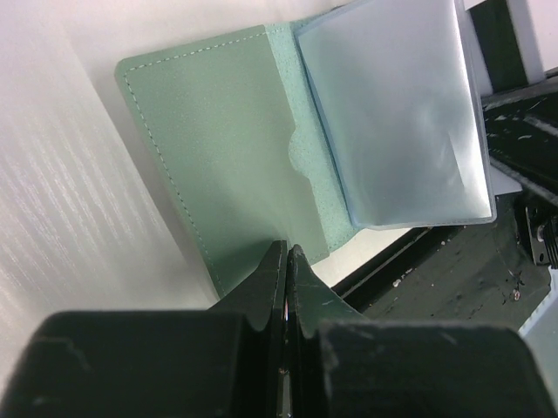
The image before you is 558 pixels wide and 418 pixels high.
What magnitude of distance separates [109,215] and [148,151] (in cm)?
2.7

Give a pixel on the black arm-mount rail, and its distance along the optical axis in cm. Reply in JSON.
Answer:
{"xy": [452, 287], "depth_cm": 22.3}

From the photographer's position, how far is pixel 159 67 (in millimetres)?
116

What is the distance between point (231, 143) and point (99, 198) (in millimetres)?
51

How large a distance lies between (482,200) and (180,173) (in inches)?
4.40

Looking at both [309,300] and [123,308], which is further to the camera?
[123,308]

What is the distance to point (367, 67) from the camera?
0.423 ft

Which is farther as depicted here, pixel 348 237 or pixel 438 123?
pixel 348 237

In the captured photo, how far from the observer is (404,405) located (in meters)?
0.029

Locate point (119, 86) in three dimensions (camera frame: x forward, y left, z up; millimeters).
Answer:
(113, 55, 41)

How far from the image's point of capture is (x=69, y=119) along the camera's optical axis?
0.111m

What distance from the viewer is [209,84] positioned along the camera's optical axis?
125mm

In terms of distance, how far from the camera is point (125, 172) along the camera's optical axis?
0.396 feet

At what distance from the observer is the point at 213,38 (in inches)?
4.94

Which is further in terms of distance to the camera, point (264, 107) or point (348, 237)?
point (348, 237)

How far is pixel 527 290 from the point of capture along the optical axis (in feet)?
0.882

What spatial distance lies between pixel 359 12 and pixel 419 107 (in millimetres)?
41

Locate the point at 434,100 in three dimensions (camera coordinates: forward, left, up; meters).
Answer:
(0.120, -0.054, 0.039)
